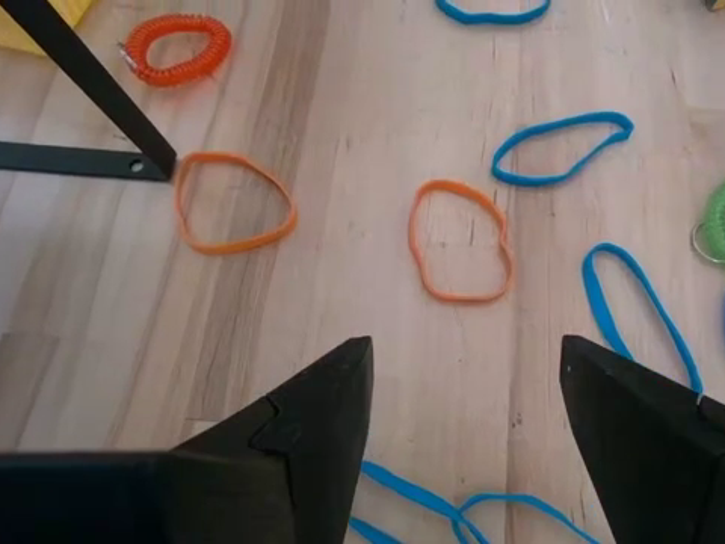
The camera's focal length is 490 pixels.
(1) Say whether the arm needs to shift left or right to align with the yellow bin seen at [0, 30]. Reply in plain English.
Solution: Relative to my fingers, the yellow bin seen at [0, 30] is on my left.
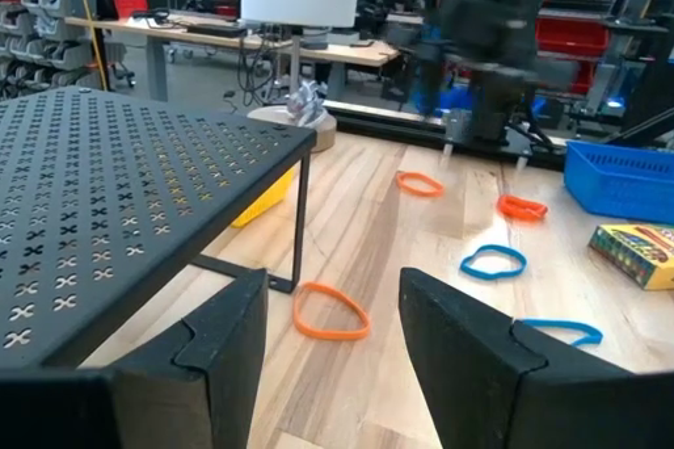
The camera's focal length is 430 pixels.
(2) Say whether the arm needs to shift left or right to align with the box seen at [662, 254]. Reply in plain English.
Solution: Relative to my fingers, the box seen at [662, 254] is on my right.
